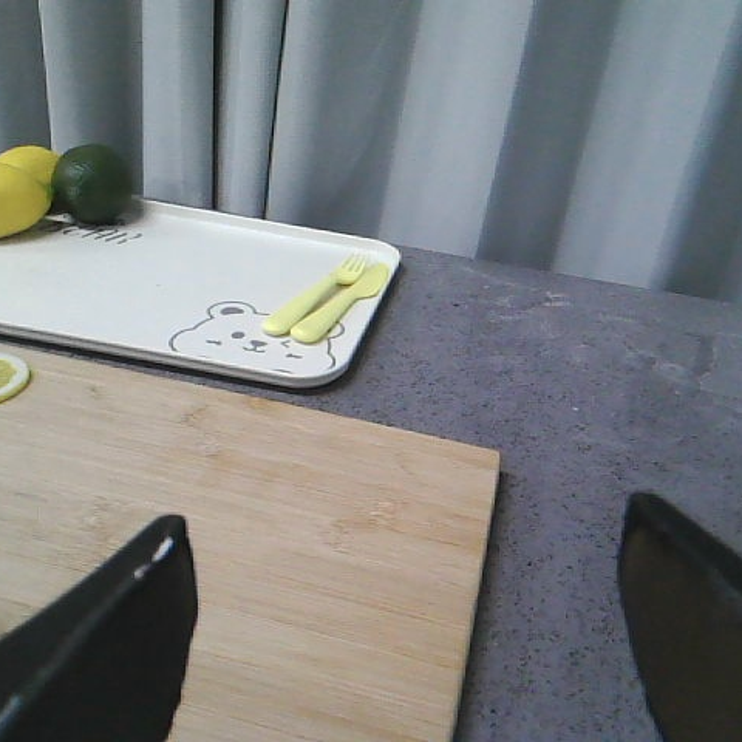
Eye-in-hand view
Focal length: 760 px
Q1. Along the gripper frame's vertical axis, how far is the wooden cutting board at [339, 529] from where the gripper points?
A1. 13.3 cm down

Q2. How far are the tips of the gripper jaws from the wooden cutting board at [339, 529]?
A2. ~25.1 cm

